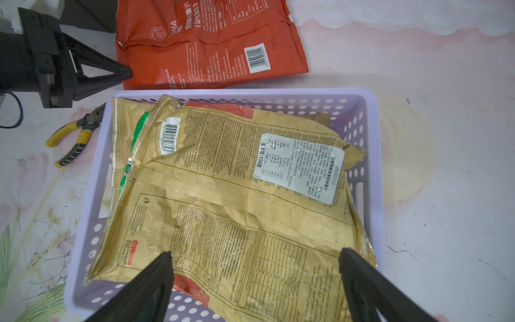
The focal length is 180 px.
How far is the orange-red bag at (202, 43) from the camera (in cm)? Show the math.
Physical size ≈ 30.8 cm
Endpoints: (119, 44), (300, 42)
Apparent size = √((300 - 119)² + (44 - 42)²) = 181 px
Depth = focal length × physical size / apparent size = 180 × 30.8 / 181 = 30.6 cm
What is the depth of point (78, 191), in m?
0.328
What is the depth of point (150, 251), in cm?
19.4
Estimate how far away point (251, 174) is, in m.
0.206
